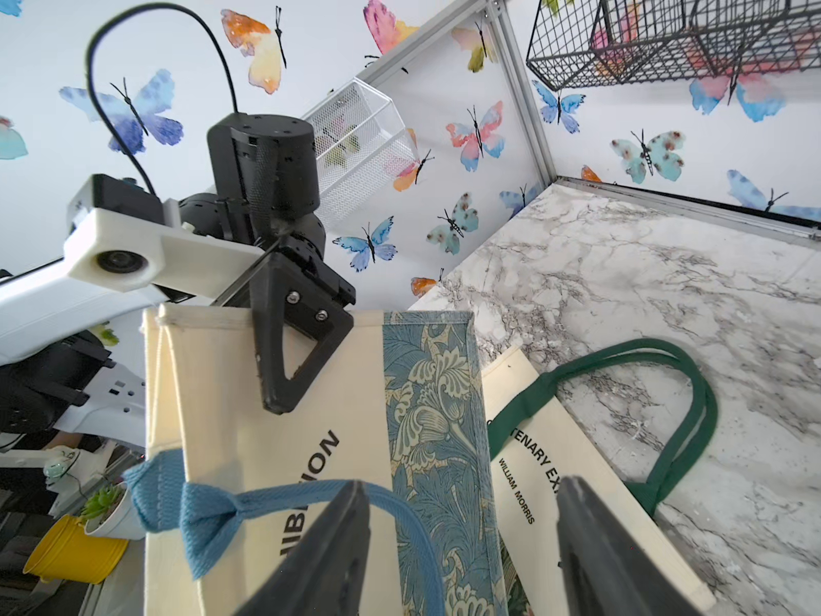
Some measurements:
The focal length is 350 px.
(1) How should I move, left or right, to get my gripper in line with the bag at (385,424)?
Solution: Confirmed: left.
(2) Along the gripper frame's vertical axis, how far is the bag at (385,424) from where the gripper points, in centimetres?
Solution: The gripper's vertical error to the bag at (385,424), expressed in its own frame, is 8.5 centimetres down.
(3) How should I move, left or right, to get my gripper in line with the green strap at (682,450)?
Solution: Confirmed: right.
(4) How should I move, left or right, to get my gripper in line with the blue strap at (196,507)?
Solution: Confirmed: left.
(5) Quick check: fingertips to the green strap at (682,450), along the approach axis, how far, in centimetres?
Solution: 20.4 centimetres in the pointing direction.
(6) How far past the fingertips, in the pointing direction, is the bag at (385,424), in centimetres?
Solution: 11.4 centimetres in the pointing direction.
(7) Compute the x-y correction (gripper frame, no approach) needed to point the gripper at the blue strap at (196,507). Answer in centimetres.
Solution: The alignment correction needed for the blue strap at (196,507) in the gripper's own frame is 11.3 centimetres to the left and 5.2 centimetres down.
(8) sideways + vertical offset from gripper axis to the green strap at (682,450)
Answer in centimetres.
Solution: The gripper should go 24.1 centimetres to the right and 20.4 centimetres down.
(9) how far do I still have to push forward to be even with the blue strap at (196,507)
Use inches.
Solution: Roughly 1.3 inches ahead of the tips.
